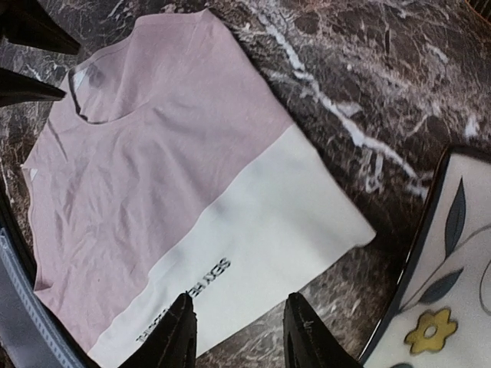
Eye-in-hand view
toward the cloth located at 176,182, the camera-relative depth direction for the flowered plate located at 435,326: farther
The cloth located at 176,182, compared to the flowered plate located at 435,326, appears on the left side in the image.
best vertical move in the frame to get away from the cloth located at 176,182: down
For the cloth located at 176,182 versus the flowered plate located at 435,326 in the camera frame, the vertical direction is up.
